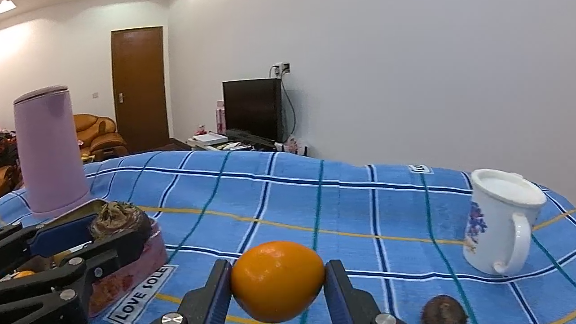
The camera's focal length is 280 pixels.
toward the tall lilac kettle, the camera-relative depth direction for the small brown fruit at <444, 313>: farther
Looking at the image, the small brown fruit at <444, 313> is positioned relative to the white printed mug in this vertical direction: down.
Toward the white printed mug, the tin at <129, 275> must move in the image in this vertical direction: up.
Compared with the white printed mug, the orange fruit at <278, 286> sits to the left in the photo.
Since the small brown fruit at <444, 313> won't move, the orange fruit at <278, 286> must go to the right in the image to meet it.
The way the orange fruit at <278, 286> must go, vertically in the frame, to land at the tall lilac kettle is up.
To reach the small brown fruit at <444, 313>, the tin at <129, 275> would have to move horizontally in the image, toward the right.
